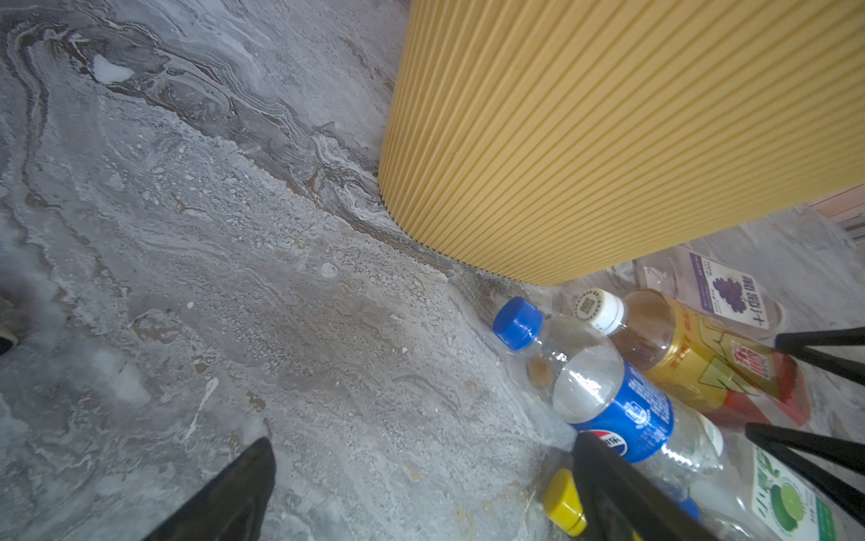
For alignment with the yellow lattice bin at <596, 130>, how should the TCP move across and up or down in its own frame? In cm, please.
Right 6.5cm, then up 8.3cm.
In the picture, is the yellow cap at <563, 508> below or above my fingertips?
Below.
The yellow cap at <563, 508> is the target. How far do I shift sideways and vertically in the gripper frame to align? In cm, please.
Right 8.6cm, then down 10.9cm.
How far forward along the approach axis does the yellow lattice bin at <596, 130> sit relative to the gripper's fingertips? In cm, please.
6.0cm.
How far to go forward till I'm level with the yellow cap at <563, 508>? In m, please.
0.043m.
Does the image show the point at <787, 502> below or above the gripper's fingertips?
Below.
